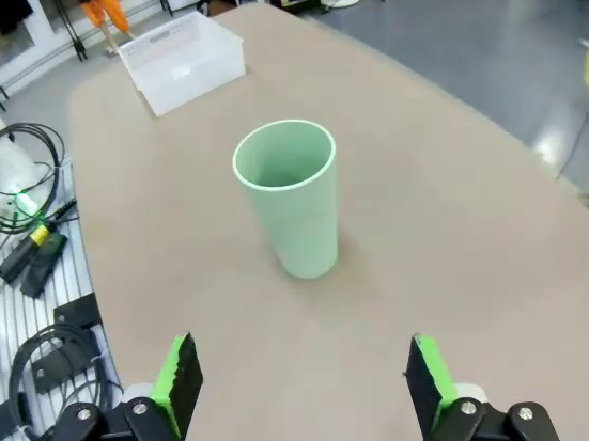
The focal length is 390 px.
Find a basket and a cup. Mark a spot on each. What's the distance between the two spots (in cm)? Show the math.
Basket: at (198, 78), depth ≈ 64.6 cm
Cup: at (288, 198), depth ≈ 30.5 cm
Offset in the image plane ≈ 30.6 cm
Depth offset = 64.6 - 30.5 = 34.1 cm
Distance = sqrt(offset in the image plane^2 + depth offset^2) = sqrt(30.6^2 + 34.1^2) = 45.8 cm
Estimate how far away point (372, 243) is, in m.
0.440
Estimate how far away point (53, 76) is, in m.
2.982
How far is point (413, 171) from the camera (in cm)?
49.8
